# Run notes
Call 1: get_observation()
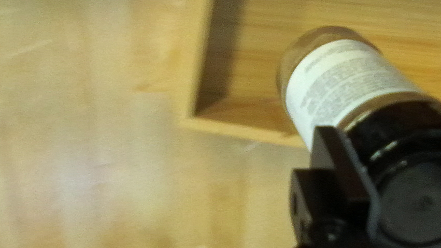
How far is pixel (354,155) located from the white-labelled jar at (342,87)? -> 0.036 m.
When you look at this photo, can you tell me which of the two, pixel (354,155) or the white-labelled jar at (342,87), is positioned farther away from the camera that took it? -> The white-labelled jar at (342,87).
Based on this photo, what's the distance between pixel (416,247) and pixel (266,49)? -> 0.233 m.
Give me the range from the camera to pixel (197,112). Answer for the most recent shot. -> 0.339 m.
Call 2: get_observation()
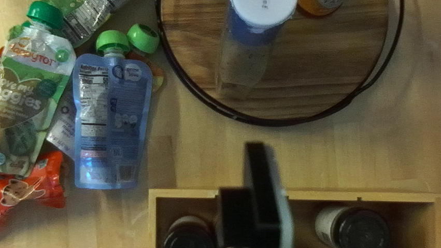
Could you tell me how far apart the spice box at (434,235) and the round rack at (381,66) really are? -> 0.185 m.
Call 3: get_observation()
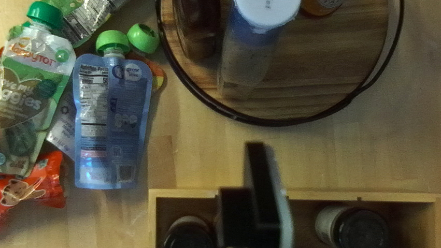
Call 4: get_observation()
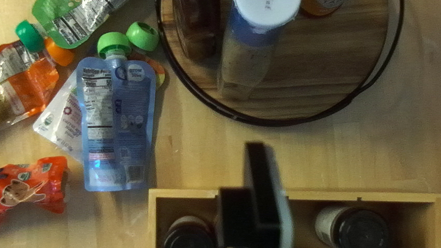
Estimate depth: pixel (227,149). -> 0.561 m.
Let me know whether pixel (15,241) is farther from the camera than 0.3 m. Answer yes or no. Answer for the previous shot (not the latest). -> Yes.
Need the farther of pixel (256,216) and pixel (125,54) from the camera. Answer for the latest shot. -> Pixel (125,54).
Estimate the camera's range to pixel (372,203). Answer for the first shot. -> 0.131 m.
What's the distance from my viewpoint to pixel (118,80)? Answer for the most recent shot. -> 0.524 m.
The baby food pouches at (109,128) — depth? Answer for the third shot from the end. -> 0.518 m.
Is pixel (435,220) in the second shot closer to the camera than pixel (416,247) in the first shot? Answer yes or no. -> No.
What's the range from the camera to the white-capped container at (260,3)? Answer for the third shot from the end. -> 0.338 m.
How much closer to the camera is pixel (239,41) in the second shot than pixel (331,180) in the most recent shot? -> 0.182 m.
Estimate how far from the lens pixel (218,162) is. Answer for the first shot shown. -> 0.410 m.
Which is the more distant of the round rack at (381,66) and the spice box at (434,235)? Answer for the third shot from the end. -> The round rack.
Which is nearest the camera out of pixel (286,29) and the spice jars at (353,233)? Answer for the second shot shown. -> The spice jars at (353,233).
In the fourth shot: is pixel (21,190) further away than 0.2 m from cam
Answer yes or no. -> Yes.
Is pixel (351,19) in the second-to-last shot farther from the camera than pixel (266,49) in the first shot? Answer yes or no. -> Yes.
